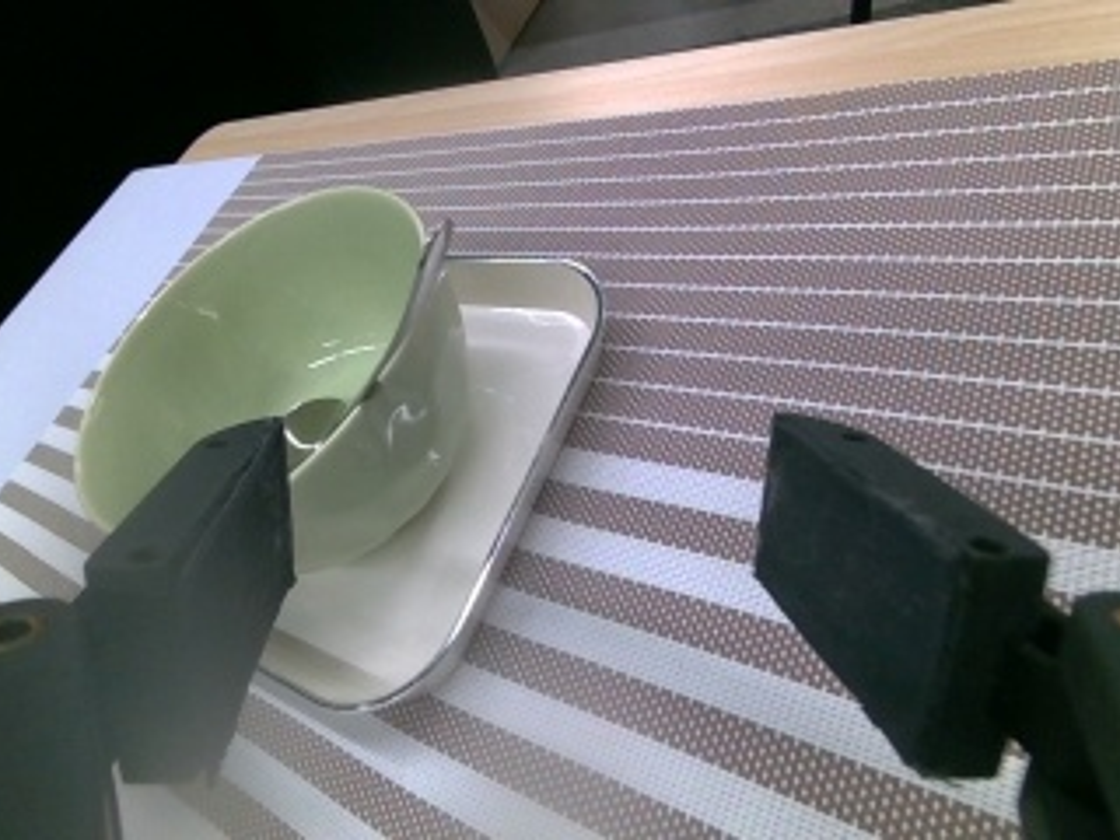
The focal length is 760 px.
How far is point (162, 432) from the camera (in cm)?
24.5
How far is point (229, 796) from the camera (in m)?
0.210
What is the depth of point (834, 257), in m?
0.219
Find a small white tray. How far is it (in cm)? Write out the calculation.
Position in the image: (376, 621)
Edge pixels: (334, 709), (551, 261)
Size in the image = √((551 - 334)² + (709 - 261)²) = 498 px
Physical size ≈ 15.0 cm
Distance from the camera = focal length · physical size / size in the image = 760 · 15.0 / 498 = 22.9 cm
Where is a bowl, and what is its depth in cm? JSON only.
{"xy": [264, 334], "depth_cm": 26.6}
